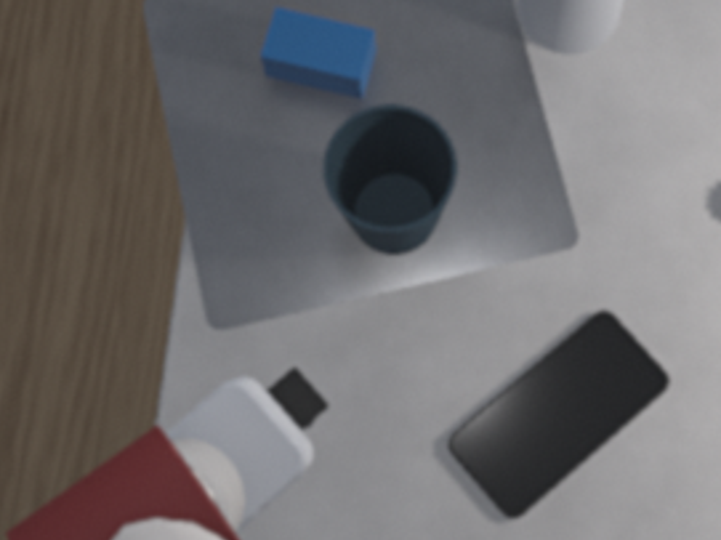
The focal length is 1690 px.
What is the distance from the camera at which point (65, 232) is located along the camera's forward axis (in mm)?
1893

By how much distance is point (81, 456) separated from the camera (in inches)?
71.89

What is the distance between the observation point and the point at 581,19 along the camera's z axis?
1.161m

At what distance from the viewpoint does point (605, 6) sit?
115.1 centimetres

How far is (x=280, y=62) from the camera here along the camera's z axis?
1191mm

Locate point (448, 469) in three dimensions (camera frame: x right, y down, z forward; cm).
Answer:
(5.9, 13.4, 114.6)

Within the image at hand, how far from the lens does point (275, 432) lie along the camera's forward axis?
764mm

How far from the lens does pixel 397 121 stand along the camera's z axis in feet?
3.685

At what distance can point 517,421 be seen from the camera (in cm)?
114.4

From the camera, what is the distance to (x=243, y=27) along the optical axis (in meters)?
1.238
